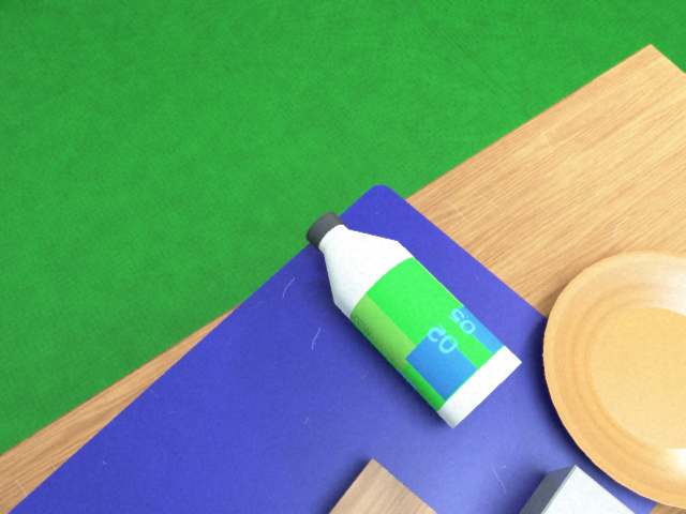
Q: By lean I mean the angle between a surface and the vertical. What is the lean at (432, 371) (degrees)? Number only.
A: 47
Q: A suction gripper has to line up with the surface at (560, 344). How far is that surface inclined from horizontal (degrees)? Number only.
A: 25
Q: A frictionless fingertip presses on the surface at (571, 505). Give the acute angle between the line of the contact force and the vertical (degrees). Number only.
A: 0
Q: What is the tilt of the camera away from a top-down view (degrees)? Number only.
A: 24
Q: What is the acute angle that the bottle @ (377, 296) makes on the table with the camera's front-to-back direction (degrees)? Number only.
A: 42
